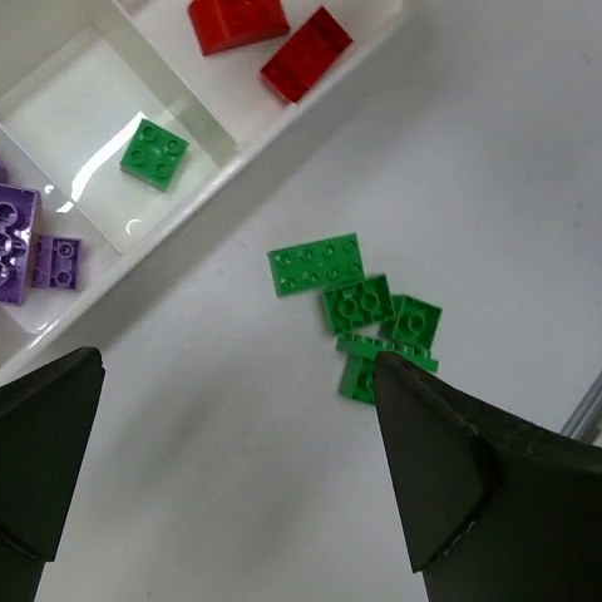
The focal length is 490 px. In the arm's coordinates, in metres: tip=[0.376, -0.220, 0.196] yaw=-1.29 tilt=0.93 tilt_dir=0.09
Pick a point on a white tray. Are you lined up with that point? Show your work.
White tray: at (54, 80)
Going straight down, the gripper lands at: (182, 336)
Error right in the image ≈ -0.081 m
Error up in the image ≈ 0.159 m
Image right, in the arm's axes = (cos(yaw), sin(yaw)) = (cos(-1.29), sin(-1.29)) = (0.277, -0.961)
Image up, in the arm's axes = (-sin(yaw), cos(yaw)) = (0.961, 0.277)
Move = error right × image right + error up × image up = -0.081 × (0.277, -0.961) + 0.159 × (0.961, 0.277) = (0.130, 0.122) m
New position = tip + move = (0.376, -0.220) + (0.130, 0.122) = (0.506, -0.098) m
Length of the move = √(0.130² + 0.122²) = 0.178 m
Lined up (within 0.02 m)? 0.178 ≥ 0.02, so no
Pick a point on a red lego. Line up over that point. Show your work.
Red lego: at (227, 24)
Going straight down, the gripper lands at: (182, 336)
Error right in the image ≈ 0.025 m
Error up in the image ≈ 0.197 m
Image right, in the arm's axes = (cos(yaw), sin(yaw)) = (cos(-1.29), sin(-1.29)) = (0.277, -0.961)
Image up, in the arm's axes = (-sin(yaw), cos(yaw)) = (0.961, 0.277)
Move = error right × image right + error up × image up = 0.025 × (0.277, -0.961) + 0.197 × (0.961, 0.277) = (0.196, 0.031) m
New position = tip + move = (0.376, -0.220) + (0.196, 0.031) = (0.572, -0.189) m
Length of the move = √(0.196² + 0.031²) = 0.198 m
Lined up before moving (within 0.02 m)? 0.198 ≥ 0.02, so no
